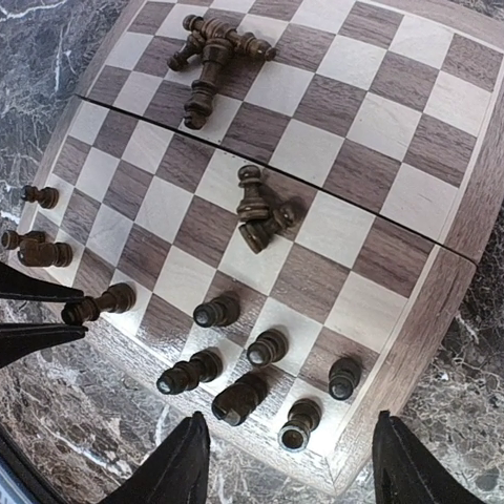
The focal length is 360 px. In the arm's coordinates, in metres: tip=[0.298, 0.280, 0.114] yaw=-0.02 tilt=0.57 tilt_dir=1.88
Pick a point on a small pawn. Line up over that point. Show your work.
Small pawn: at (184, 377)
Where the gripper would land: (322, 373)
Error right in the image ≈ -0.057 m
Error up in the image ≈ 0.002 m
Image right, in the arm's axes = (cos(yaw), sin(yaw)) = (cos(-0.02), sin(-0.02)) = (1.000, -0.020)
Image up, in the arm's axes = (-sin(yaw), cos(yaw)) = (0.020, 1.000)
Move = error right × image right + error up × image up = -0.057 × (1.000, -0.020) + 0.002 × (0.020, 1.000) = (-0.057, 0.003) m
Target = tip + move = (0.298, 0.280) + (-0.057, 0.003) = (0.241, 0.283) m
Length of the move = √((-0.057)² + 0.003²) = 0.057 m
Lined up already (within 0.02 m)? 0.057 ≥ 0.02, so no
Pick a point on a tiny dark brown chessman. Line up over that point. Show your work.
Tiny dark brown chessman: at (45, 196)
Where the gripper would land: (322, 373)
Error right in the image ≈ -0.184 m
Error up in the image ≈ 0.100 m
Image right, in the arm's axes = (cos(yaw), sin(yaw)) = (cos(-0.02), sin(-0.02)) = (1.000, -0.020)
Image up, in the arm's axes = (-sin(yaw), cos(yaw)) = (0.020, 1.000)
Move = error right × image right + error up × image up = -0.184 × (1.000, -0.020) + 0.100 × (0.020, 1.000) = (-0.182, 0.104) m
Target = tip + move = (0.298, 0.280) + (-0.182, 0.104) = (0.116, 0.384) m
Length of the move = √((-0.182)² + 0.104²) = 0.210 m
Lined up already (within 0.02 m)? 0.210 ≥ 0.02, so no
